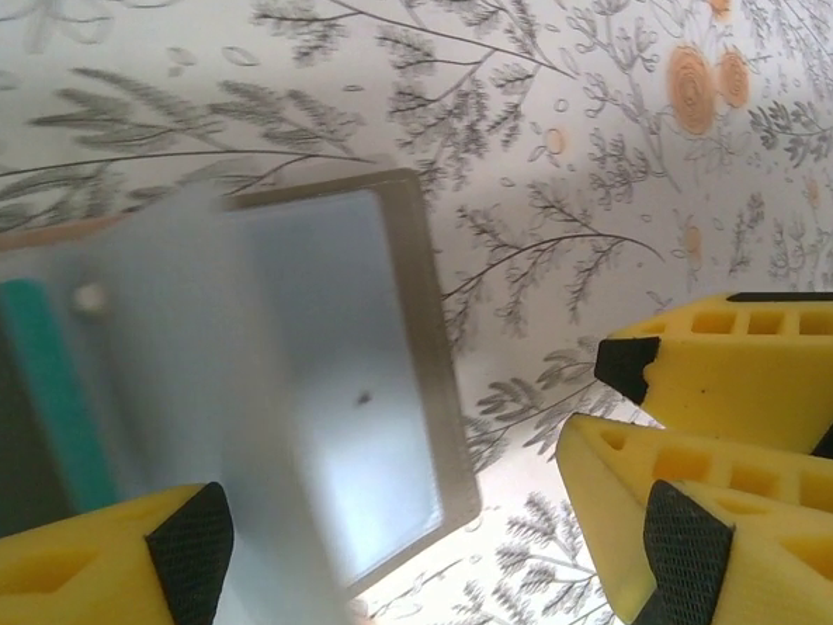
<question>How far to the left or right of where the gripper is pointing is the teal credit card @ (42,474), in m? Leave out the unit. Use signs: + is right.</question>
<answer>-0.07</answer>
